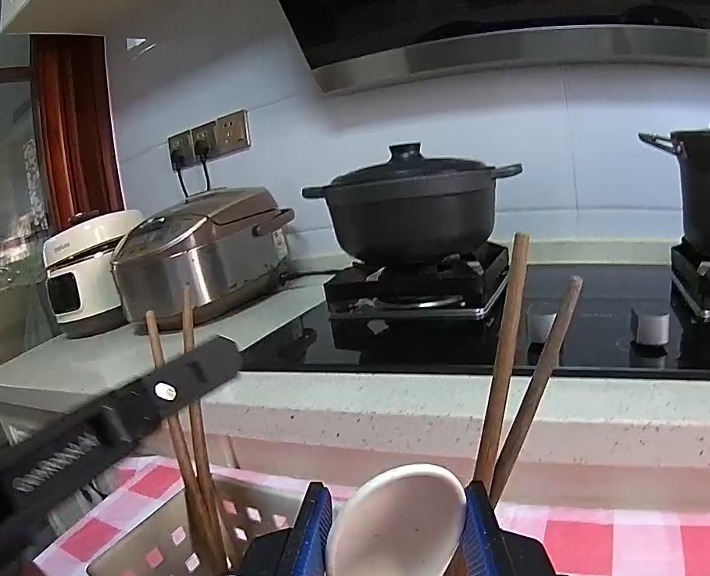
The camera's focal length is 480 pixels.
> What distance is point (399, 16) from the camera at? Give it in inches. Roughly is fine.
It's 28 in away.
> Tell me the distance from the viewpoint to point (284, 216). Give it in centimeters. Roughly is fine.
Close to 94 cm.
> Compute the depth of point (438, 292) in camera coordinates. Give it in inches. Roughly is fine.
Somewhere near 23 in.
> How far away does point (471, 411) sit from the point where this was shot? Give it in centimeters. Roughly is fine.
Its depth is about 34 cm.
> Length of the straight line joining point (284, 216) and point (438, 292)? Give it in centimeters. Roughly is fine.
Estimated: 45 cm.
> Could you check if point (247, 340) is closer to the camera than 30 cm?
no
